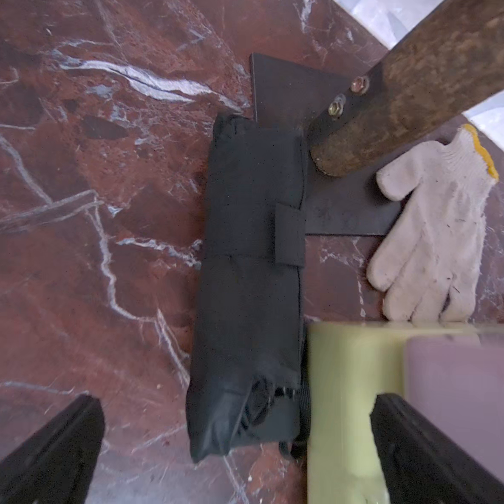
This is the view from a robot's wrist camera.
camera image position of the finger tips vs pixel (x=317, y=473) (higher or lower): higher
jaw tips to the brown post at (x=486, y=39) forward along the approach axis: 8.6 cm
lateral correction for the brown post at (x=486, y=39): right
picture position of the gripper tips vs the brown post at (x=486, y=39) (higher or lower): lower
